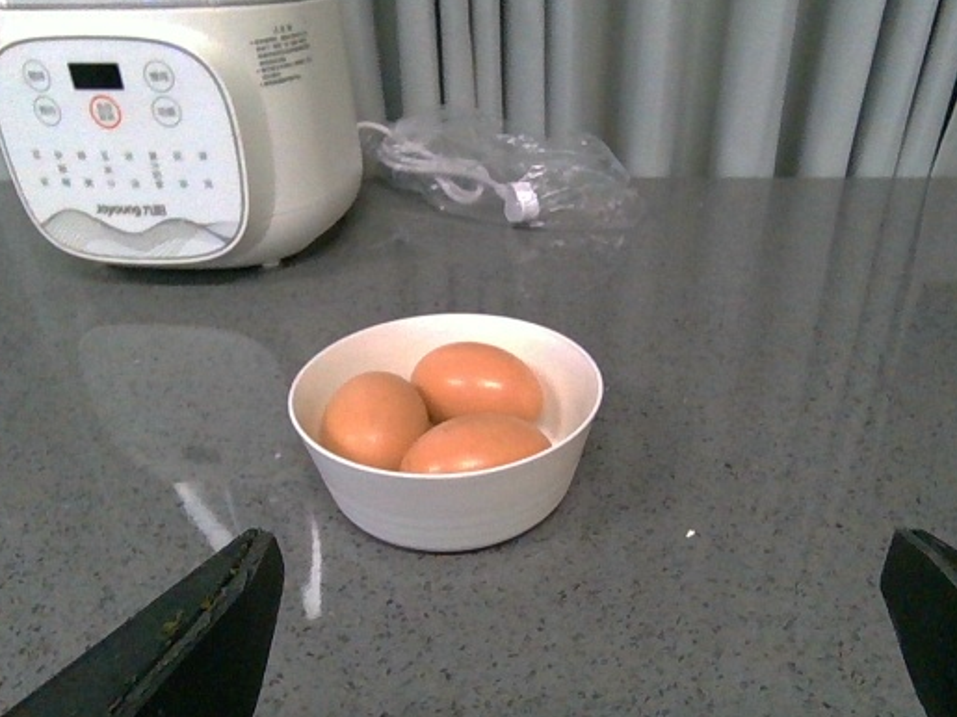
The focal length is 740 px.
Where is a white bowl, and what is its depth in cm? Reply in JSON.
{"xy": [430, 513], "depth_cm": 24.5}
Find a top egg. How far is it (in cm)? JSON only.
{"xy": [463, 376], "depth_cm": 30.0}
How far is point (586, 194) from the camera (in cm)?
57.3
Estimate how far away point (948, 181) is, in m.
0.677
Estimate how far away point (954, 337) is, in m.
0.411
